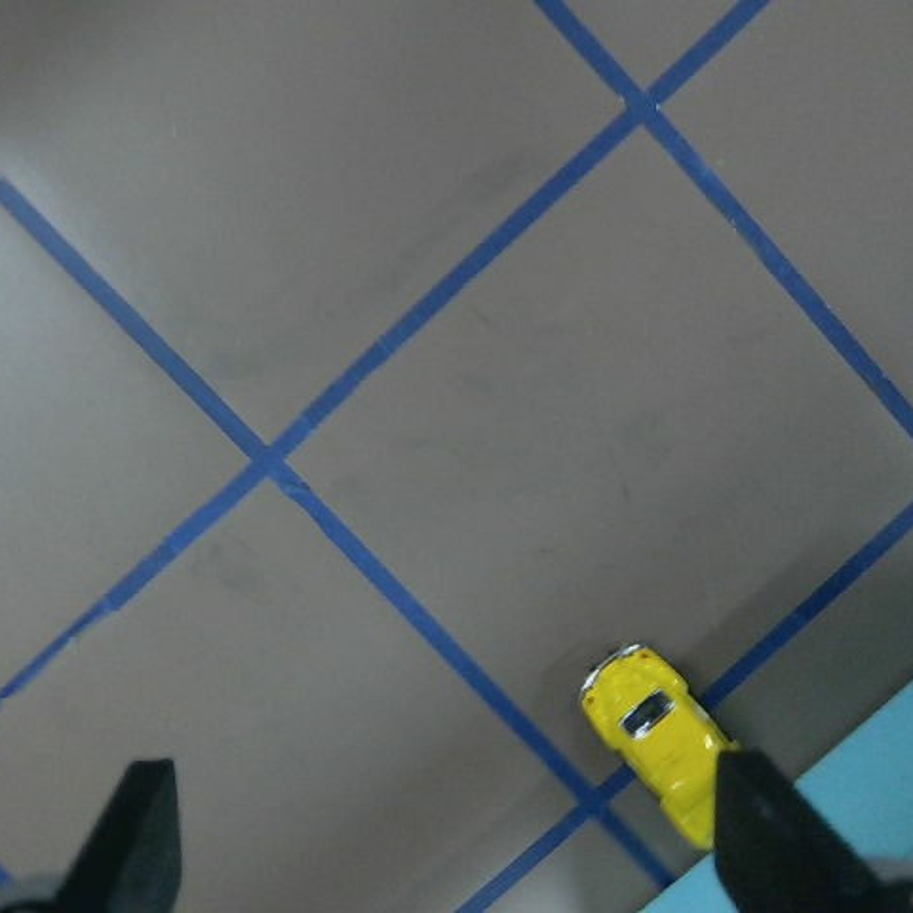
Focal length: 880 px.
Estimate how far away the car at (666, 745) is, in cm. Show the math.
Real span ≈ 4.2 cm
Edges: (635, 772), (705, 714)
Span in pixels = √((705 − 635)² + (772 − 714)²) = 91 px
Depth = focal length × real span ÷ span in pixels = 880 × 4.2 ÷ 91 = 40.6 cm
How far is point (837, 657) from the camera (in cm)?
44.2
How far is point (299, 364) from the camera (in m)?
0.41
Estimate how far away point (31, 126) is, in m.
0.40
